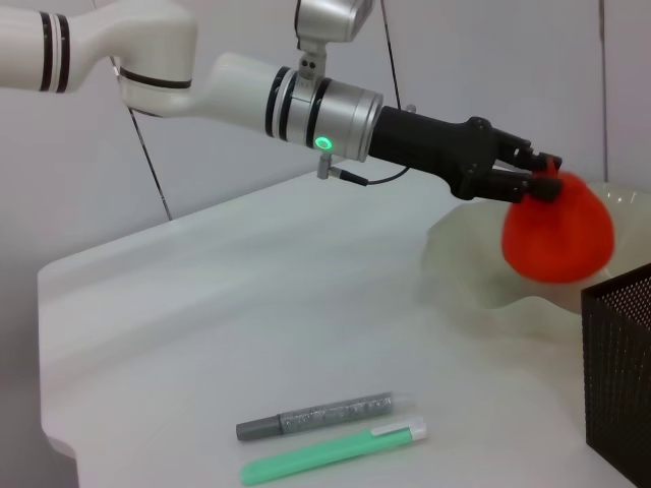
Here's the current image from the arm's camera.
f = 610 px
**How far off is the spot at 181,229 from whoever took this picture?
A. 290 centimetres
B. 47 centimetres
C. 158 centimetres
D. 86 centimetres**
D

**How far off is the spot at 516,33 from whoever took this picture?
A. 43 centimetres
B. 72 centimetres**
B

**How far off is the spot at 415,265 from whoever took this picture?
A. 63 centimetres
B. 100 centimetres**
A

